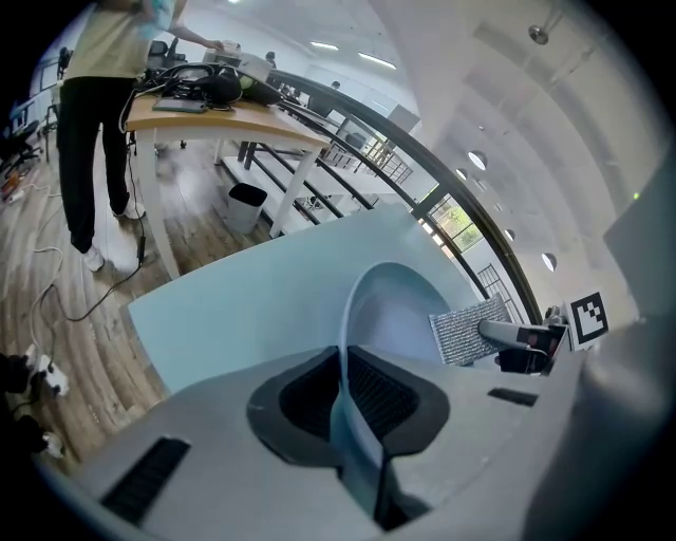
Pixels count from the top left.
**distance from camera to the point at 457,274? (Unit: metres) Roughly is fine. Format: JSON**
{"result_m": 0.59}

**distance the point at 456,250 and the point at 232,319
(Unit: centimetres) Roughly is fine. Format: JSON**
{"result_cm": 95}

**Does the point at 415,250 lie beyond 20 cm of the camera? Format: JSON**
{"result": true}

